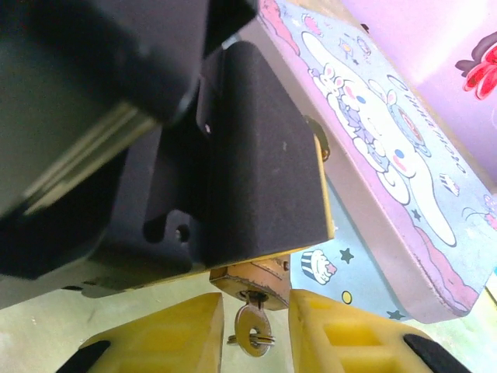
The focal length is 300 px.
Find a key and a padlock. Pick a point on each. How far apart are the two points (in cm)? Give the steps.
Key: pixel (250, 333), depth ≈ 9.0 cm
Padlock: pixel (247, 278), depth ≈ 8.9 cm
Gap across the image ≈ 1.7 cm
Depth gap = 9.0 - 8.9 = 0.1 cm
Distance = sqrt(gap across the image^2 + depth gap^2) = sqrt(1.7^2 + 0.1^2) = 1.7 cm
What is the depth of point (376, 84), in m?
0.188
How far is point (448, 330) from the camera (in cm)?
22.4
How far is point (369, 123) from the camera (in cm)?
15.3
